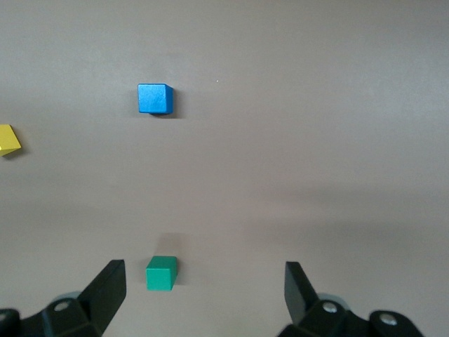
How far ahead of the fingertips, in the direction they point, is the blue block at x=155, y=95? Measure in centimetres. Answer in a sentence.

The along-axis distance from the fingertips to the blue block at x=155, y=95 works out to 32.1 cm.

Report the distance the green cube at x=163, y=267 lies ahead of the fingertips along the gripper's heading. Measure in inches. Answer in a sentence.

The forward offset of the green cube at x=163, y=267 from the gripper's fingertips along the approach axis is 13.9 in.

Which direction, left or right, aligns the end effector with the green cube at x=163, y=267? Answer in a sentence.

To bring the tool in line with the green cube at x=163, y=267, nudge it left.

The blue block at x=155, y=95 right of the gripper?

no

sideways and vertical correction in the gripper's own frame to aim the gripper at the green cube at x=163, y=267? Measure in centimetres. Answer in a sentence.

To line the gripper up with the green cube at x=163, y=267 in its own frame, it should move 11.0 cm to the left and 17.4 cm down.

